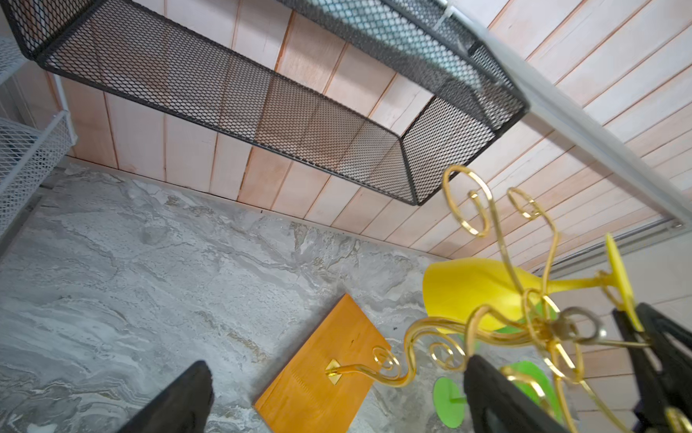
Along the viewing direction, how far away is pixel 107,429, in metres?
0.262 metres
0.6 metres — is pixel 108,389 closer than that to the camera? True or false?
true
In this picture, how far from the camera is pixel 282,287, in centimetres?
43.0 centimetres
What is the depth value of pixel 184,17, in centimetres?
27.1 centimetres
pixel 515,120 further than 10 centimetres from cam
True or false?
true
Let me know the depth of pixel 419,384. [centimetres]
46.7 centimetres
